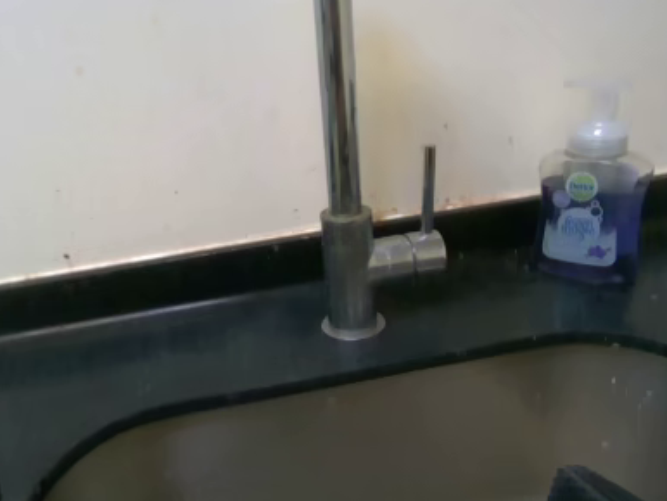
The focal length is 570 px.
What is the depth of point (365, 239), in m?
0.415
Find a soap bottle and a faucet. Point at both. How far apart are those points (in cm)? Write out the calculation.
Soap bottle: pixel (597, 177), depth ≈ 45.4 cm
Faucet: pixel (367, 261), depth ≈ 42.3 cm
Gap in the image plane ≈ 20.4 cm
Depth gap = 45.4 − 42.3 = 3.1 cm
Distance = √(gap in the image plane² + depth gap²) = √(20.4² + 3.1²) = 20.6 cm
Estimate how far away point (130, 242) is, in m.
0.502
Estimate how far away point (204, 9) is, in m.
0.440
